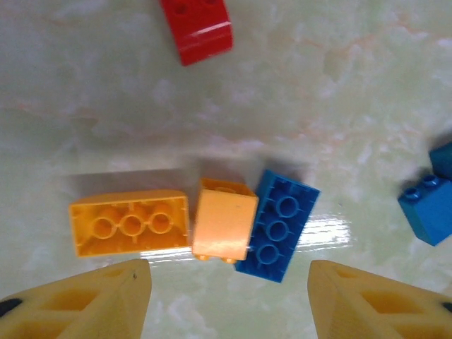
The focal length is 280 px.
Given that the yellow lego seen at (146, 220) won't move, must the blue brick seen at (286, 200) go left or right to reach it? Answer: left
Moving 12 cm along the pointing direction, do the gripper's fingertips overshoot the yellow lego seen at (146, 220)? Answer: yes
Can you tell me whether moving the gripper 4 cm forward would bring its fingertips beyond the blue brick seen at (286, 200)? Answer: no
